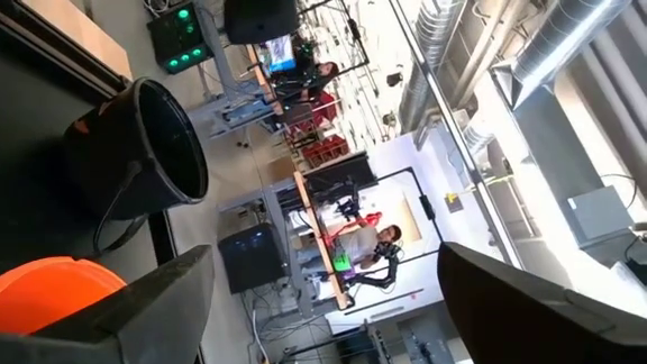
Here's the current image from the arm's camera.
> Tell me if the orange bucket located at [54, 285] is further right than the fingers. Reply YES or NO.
NO.
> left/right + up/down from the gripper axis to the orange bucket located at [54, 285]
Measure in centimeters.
Shift 17cm left and 9cm down.
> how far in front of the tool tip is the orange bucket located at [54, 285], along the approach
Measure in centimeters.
12cm more.
